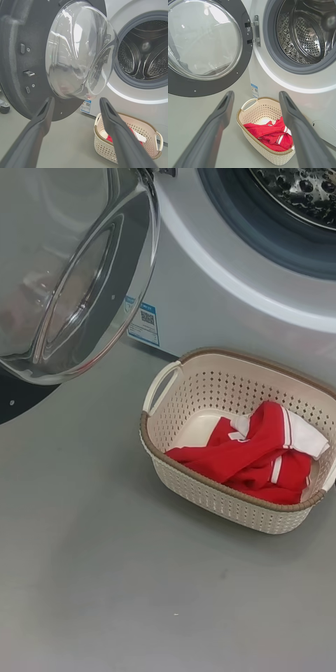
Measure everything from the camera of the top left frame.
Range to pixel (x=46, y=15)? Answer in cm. approximately 21.4 centimeters
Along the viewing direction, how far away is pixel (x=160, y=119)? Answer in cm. approximately 58.1 centimeters
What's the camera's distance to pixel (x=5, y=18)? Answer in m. approximately 0.166 meters
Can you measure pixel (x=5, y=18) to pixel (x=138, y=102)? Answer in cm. approximately 61.9 centimeters
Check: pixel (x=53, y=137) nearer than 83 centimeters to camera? yes
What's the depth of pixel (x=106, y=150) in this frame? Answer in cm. approximately 47.8 centimeters
